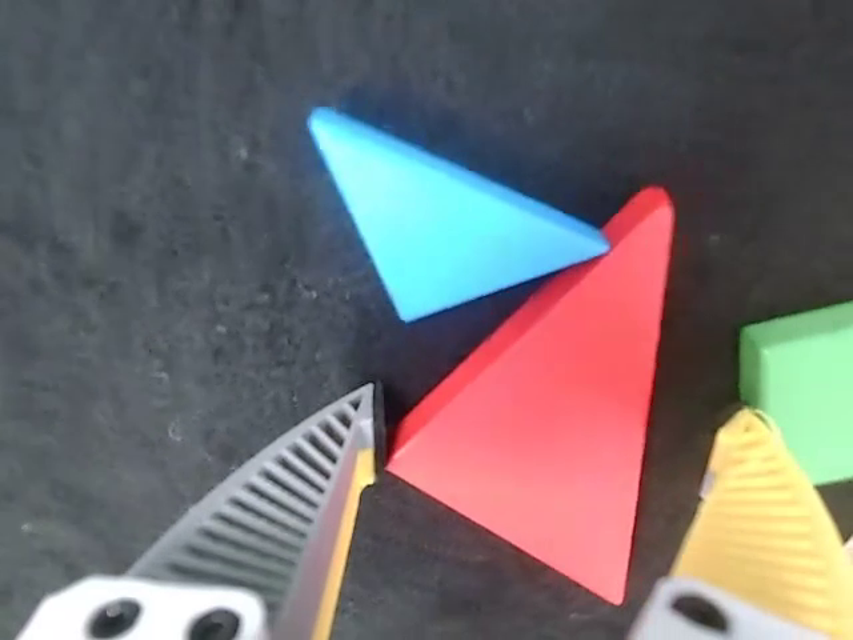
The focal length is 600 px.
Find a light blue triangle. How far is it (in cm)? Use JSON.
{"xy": [440, 220], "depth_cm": 8.6}
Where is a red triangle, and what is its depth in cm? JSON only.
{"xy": [560, 442], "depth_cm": 10.8}
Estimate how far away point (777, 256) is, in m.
0.098
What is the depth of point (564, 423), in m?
0.106
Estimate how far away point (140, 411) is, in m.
0.111
